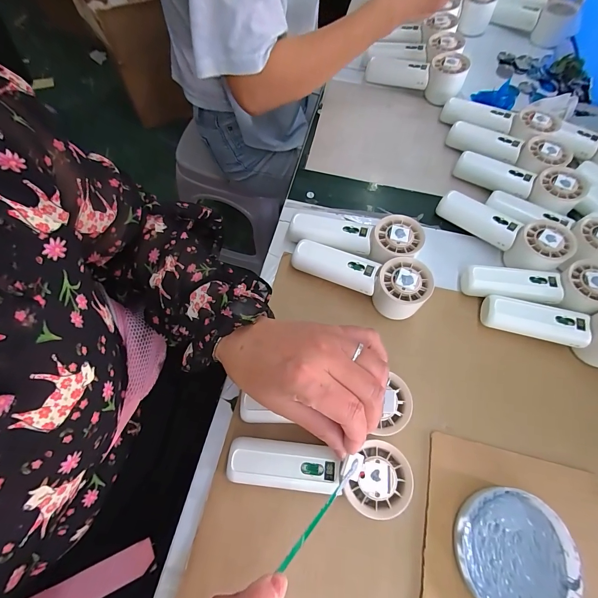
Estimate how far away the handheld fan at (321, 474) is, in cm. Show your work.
Opposite edges: (233, 442), (414, 489)
Real span: about 16.8 cm
Span in pixels = sqrt((414 - 233)^2 + (489 - 442)^2) = 187 px
Focal length: about 320 px
Distance = focal length * real span / span in pixels = 320 * 16.8 / 187 = 28.7 cm
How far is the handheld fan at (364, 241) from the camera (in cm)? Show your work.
Opposite edges: (288, 237), (425, 240)
Real span: about 16.7 cm
Span in pixels = sqrt((425 - 288)^2 + (240 - 237)^2) = 137 px
Distance = focal length * real span / span in pixels = 320 * 16.7 / 137 = 39.0 cm
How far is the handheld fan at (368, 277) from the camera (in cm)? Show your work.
Opposite edges: (291, 264), (433, 290)
Real span: about 16.7 cm
Span in pixels = sqrt((433 - 291)^2 + (290 - 264)^2) = 144 px
Distance = focal length * real span / span in pixels = 320 * 16.7 / 144 = 37.1 cm
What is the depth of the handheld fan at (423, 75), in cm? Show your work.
Opposite edges: (371, 58), (461, 88)
Real span: about 15.8 cm
Span in pixels = sqrt((461 - 371)^2 + (88 - 58)^2) = 95 px
Distance = focal length * real span / span in pixels = 320 * 15.8 / 95 = 53.2 cm
